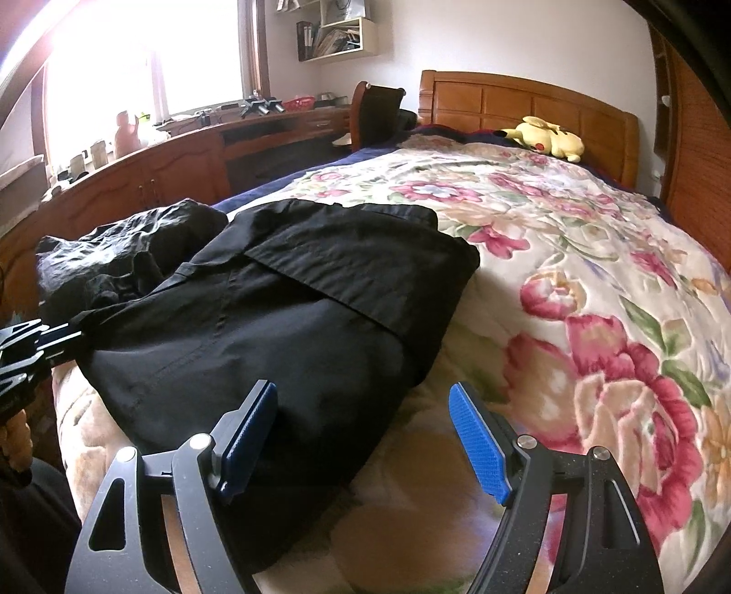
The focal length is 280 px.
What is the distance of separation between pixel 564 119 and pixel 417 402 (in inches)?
68.81

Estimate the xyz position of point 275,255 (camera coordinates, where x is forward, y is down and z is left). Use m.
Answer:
(0.191, -0.040, 0.061)

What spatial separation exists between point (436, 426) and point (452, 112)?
1772 mm

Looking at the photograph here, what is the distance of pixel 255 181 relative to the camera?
4.285 feet

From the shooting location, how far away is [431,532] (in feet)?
0.40

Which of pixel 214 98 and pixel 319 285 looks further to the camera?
pixel 214 98

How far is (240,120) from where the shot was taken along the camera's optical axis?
1081 mm

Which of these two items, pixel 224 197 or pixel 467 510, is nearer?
pixel 467 510

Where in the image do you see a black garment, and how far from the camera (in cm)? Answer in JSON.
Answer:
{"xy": [293, 320], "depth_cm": 15.8}

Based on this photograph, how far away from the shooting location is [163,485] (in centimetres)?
5.4

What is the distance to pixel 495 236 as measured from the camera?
0.40m

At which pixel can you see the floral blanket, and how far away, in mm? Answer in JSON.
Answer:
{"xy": [571, 274], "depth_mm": 312}

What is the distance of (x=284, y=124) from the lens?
1330 millimetres

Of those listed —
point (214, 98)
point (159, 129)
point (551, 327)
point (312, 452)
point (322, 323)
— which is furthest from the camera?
point (214, 98)

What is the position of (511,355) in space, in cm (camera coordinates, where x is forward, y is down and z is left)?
(22.1, 3.8, -12.9)

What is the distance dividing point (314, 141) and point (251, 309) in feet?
5.61

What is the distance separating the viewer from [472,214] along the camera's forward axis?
0.47m

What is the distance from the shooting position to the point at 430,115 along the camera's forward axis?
4.586ft

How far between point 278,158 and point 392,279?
152.2cm

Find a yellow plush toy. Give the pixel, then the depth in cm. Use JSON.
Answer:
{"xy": [548, 137], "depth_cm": 100.4}
